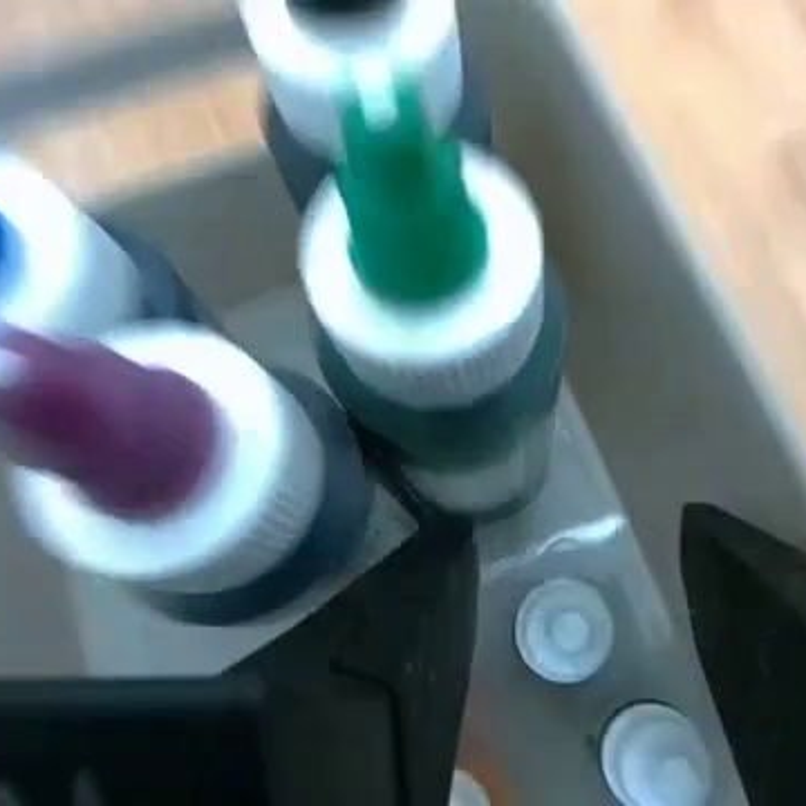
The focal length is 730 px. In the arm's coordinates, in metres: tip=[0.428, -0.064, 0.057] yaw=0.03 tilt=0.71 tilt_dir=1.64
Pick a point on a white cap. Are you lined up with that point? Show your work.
White cap: pixel (654, 751)
Going straight down, the gripper lands at: (568, 576)
Offset right in the picture ≈ 0.016 m
Offset up in the picture ≈ -0.035 m
Picture right, in the arm's axes = (cos(yaw), sin(yaw)) = (cos(0.03), sin(0.03)) = (1.000, 0.030)
Picture up, in the arm's axes = (-sin(yaw), cos(yaw)) = (-0.030, 1.000)
Move = offset right × picture right + offset up × picture up = 0.016 × (1.000, 0.030) + (-0.035) × (-0.030, 1.000) = (0.017, -0.035) m
Goal = tip + move = (0.428, -0.064) + (0.017, -0.035) = (0.445, -0.099) m
Distance to move = √(0.017² + (-0.035)²) = 0.039 m
Lined up (within 0.02 m)? 0.039 ≥ 0.02, so no
